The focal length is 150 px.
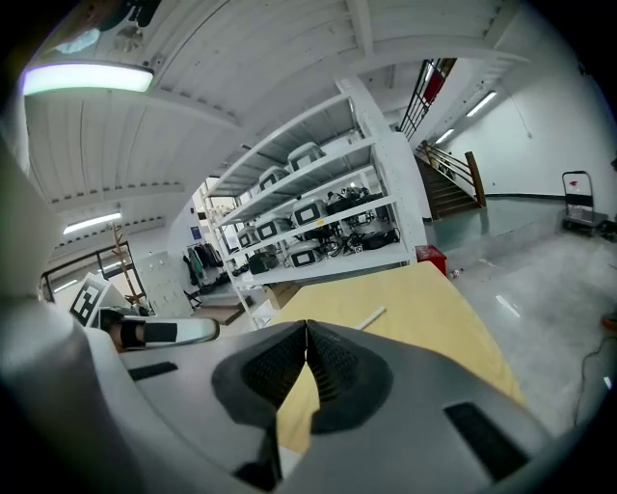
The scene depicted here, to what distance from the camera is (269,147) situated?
1.174 m

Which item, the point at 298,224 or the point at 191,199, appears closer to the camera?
the point at 298,224

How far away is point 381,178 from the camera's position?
1.286 m

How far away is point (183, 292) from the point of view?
3.340m

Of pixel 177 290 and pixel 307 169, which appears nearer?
pixel 307 169

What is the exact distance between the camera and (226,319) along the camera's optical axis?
2178 mm

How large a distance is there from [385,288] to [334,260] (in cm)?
92.3

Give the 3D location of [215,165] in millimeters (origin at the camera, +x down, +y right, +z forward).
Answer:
(-1513, -1604, 2110)

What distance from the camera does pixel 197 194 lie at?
4553 mm

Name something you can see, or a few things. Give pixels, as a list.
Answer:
- long white ceiling strip light [86, 77]

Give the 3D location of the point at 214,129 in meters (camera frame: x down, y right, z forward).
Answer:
(-1.823, -1.379, 1.592)

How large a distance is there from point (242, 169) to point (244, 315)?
2271 mm

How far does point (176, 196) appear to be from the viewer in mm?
2504

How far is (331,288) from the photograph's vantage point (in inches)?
24.44

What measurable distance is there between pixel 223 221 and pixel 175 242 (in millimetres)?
3719

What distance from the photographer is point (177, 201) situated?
270.3 centimetres

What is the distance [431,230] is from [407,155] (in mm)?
1613

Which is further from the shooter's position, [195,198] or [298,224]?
[195,198]
